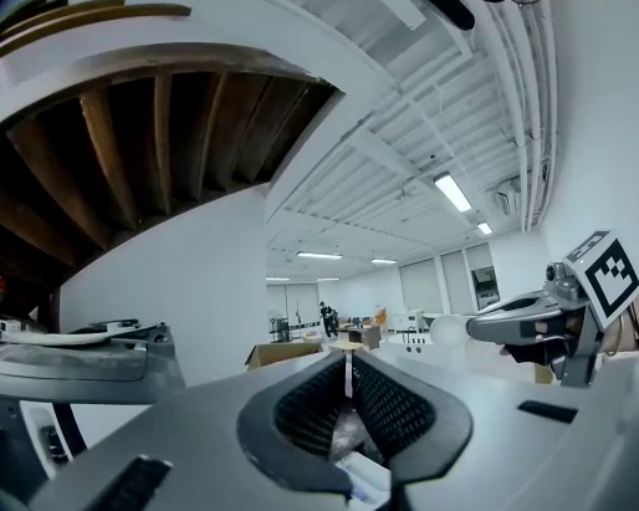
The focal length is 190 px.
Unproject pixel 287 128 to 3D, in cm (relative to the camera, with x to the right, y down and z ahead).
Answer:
(-29.3, -107.4, 142.7)

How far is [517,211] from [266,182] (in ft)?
15.230

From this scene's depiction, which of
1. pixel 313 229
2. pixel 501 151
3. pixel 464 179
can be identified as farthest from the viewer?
pixel 313 229

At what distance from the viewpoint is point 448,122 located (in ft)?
4.255

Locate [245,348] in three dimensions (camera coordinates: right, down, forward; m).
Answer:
(-0.701, 0.856, 1.607)

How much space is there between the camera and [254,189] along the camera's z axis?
6.658ft

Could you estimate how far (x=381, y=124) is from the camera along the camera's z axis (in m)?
1.438

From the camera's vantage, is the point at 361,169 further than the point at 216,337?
Yes

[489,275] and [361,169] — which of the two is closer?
[361,169]

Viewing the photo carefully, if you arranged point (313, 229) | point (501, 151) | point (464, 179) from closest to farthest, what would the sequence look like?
point (501, 151) → point (464, 179) → point (313, 229)

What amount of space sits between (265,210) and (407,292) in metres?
4.043

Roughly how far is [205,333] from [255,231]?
109.1cm

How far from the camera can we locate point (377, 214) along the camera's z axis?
9.131 ft

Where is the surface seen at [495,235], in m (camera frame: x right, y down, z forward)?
(4.296, -0.511, 3.423)

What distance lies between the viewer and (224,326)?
153.7cm

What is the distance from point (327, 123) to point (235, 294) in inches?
63.91

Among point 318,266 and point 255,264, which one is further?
point 318,266

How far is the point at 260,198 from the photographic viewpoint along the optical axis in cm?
208.0

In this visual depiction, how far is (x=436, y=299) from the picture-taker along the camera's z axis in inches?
157.38

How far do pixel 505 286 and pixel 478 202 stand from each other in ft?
8.475

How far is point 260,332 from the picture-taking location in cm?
176.0

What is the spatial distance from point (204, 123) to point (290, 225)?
2133mm

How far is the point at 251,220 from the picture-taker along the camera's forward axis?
196.1 cm
